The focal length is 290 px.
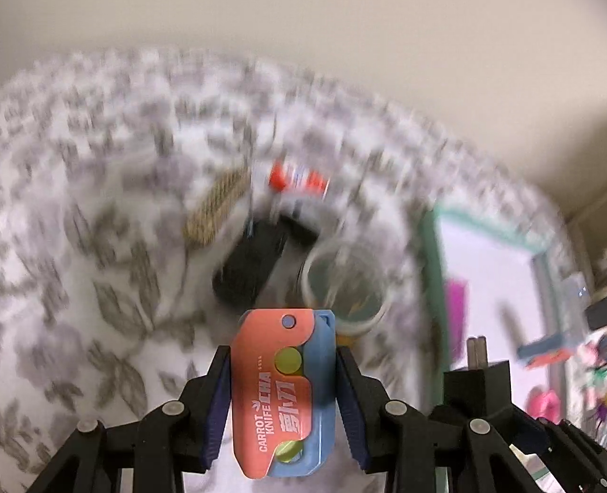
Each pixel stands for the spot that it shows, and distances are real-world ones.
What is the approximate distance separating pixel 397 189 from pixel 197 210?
21.2 cm

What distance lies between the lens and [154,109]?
0.296 meters

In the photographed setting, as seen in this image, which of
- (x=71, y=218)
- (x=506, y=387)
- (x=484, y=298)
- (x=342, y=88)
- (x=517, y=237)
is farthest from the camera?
(x=342, y=88)

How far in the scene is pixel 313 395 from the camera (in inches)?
3.78

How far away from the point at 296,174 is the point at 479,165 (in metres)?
0.337

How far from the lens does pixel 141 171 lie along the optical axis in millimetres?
247

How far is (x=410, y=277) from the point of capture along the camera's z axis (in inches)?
10.19

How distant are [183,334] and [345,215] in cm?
17.7

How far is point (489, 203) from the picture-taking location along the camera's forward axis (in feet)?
1.182

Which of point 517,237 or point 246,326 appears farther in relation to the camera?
point 517,237

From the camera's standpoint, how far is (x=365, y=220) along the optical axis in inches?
10.93

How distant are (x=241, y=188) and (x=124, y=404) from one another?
19.6 cm

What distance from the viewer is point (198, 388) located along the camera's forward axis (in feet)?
0.266

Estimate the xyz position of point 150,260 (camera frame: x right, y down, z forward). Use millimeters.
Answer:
(-120, 9, 207)

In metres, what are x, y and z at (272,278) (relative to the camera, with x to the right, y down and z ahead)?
(-0.024, 0.025, 0.225)

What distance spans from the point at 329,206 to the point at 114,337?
20.4 cm

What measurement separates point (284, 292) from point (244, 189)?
100mm

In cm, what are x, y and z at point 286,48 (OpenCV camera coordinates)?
(-2.0, -31.7, 38.6)

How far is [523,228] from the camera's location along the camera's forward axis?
0.365m

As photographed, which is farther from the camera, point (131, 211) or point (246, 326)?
point (131, 211)

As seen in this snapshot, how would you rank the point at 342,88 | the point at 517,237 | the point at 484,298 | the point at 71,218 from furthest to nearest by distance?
the point at 342,88 → the point at 517,237 → the point at 484,298 → the point at 71,218

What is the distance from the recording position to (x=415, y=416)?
68 millimetres

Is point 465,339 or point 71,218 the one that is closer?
point 71,218
